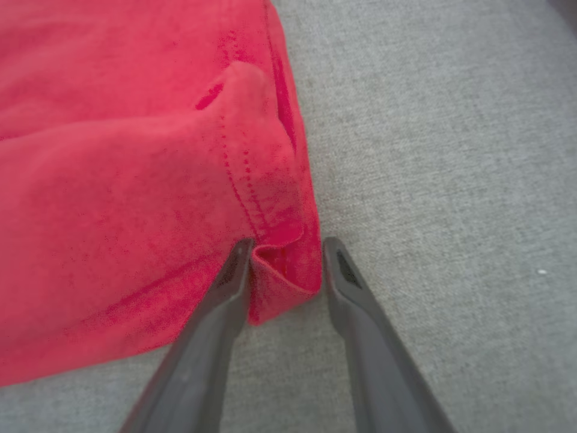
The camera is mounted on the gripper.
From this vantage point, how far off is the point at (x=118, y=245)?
Its depth is about 9.9 centimetres.

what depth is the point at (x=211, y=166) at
Maybe 9.3 centimetres.

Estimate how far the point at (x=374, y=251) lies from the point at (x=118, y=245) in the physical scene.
Around 8.5 centimetres.

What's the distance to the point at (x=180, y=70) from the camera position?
The depth is 12.7 centimetres.

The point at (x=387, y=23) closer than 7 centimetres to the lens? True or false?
False.

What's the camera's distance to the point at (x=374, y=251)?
9.6 centimetres.

